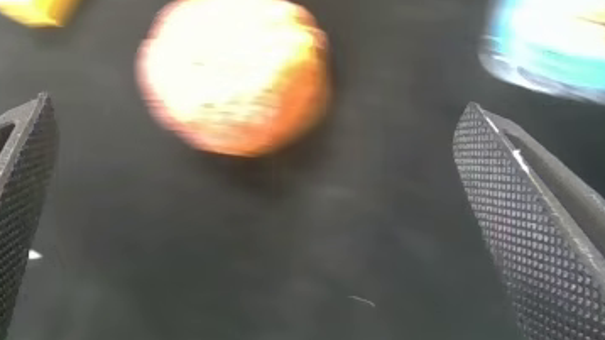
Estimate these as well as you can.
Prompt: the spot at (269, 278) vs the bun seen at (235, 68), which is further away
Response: the spot at (269, 278)

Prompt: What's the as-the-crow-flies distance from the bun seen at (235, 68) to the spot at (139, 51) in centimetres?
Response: 8.9 centimetres

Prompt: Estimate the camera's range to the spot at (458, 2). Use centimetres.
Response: 26.4 centimetres

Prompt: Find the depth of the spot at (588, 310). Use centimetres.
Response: 8.9 centimetres

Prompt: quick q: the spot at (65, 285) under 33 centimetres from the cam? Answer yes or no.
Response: yes

